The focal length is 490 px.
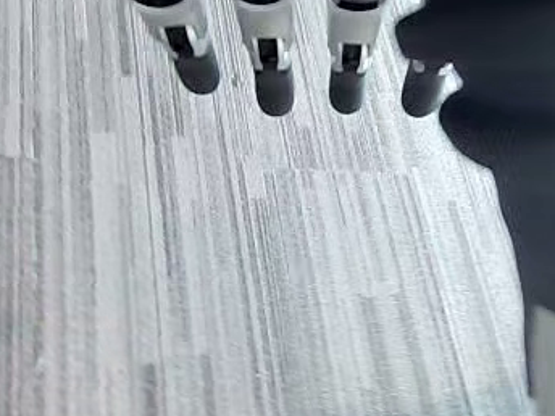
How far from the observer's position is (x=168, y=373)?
2.095 ft

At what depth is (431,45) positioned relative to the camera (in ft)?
0.20

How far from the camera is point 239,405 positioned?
0.66m

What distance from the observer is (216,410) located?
0.65 meters

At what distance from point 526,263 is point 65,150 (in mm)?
672

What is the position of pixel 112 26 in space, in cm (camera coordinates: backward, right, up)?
(-74.4, -24.6, 27.3)

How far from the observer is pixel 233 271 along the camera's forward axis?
713mm

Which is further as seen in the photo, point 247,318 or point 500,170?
point 247,318

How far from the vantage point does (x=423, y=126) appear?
3.231ft

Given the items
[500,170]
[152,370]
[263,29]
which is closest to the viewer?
[500,170]

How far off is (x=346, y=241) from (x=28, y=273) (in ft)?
1.49

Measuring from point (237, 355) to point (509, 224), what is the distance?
64.6 centimetres

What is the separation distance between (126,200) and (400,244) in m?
0.47

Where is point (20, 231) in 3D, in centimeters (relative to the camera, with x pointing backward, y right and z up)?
(-61.3, -29.9, -2.6)

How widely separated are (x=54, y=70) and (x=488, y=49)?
2.391 feet

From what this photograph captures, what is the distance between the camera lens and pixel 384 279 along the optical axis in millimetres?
827

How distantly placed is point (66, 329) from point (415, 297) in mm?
538

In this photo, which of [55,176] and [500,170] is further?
[55,176]

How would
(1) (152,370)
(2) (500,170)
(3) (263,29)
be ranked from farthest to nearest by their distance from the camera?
(1) (152,370), (3) (263,29), (2) (500,170)

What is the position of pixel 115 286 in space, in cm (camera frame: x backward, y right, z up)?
(-64.2, -19.9, -9.6)

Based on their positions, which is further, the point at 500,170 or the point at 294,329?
the point at 294,329

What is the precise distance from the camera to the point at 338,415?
0.72 m

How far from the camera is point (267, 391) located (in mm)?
684
